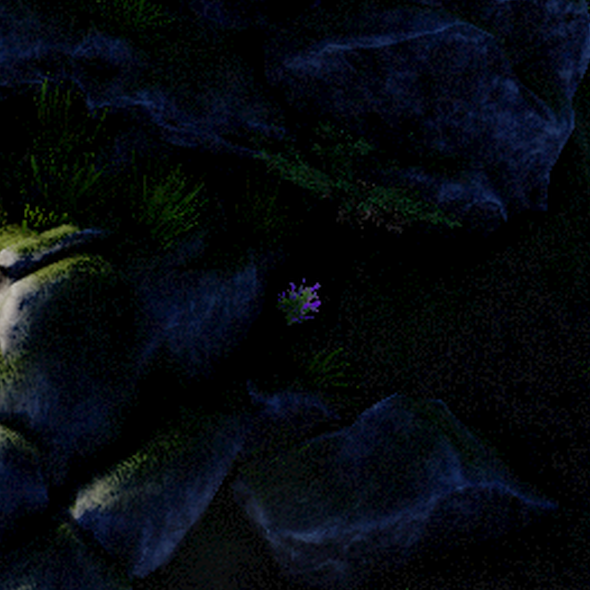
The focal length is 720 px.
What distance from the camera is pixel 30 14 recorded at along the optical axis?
7.47m

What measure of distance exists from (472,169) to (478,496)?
13.3ft

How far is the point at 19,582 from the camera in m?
5.87

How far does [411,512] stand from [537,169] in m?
5.18

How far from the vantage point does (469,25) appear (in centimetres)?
936

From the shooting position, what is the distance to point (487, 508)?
8.70 m

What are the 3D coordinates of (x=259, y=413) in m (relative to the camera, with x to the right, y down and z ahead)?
(-0.45, 1.23, 7.96)

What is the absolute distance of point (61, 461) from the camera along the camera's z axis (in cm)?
629

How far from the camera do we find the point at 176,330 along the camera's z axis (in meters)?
7.36

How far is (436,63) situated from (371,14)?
1.02 meters

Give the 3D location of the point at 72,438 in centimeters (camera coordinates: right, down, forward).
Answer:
(-203, 129, 641)

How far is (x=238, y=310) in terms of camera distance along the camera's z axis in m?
8.17

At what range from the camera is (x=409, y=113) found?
9492 mm

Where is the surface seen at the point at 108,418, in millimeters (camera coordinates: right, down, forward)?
(-1777, 1146, 6724)

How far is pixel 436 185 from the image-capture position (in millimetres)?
9647
